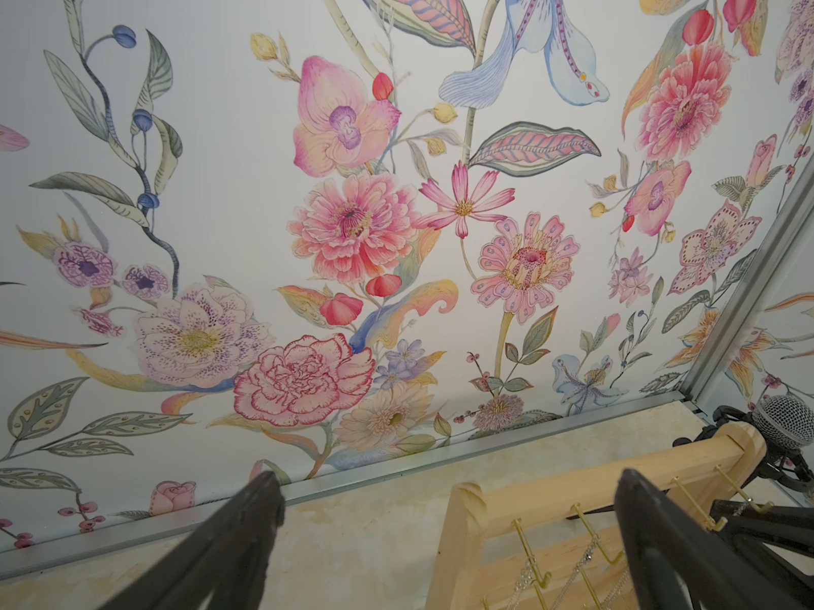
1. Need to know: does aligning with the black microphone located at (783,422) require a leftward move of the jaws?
No
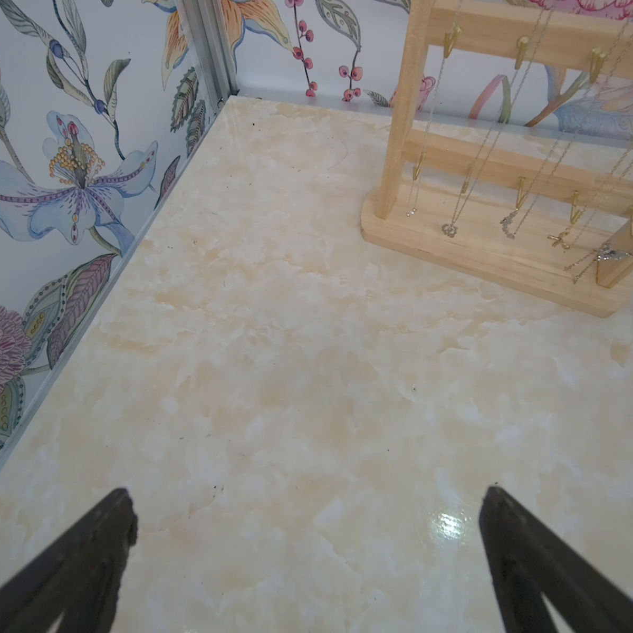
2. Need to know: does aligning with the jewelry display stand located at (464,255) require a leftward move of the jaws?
No
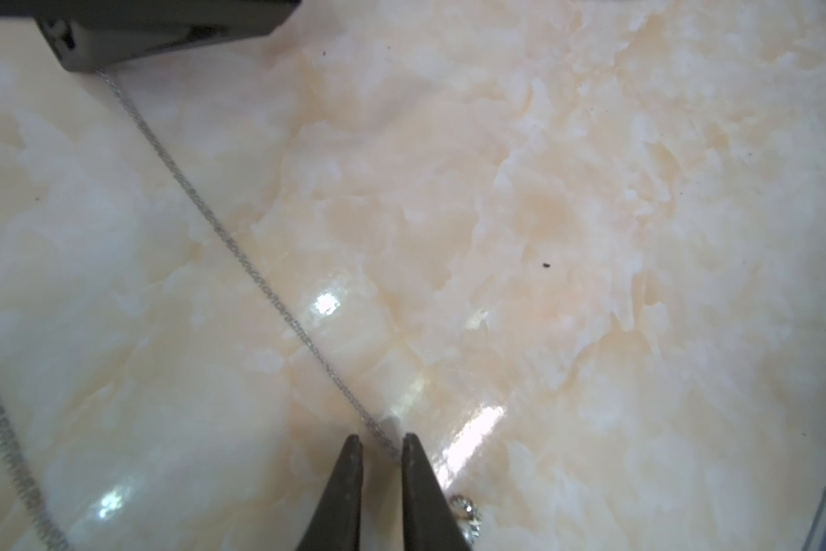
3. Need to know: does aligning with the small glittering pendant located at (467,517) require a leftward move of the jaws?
No
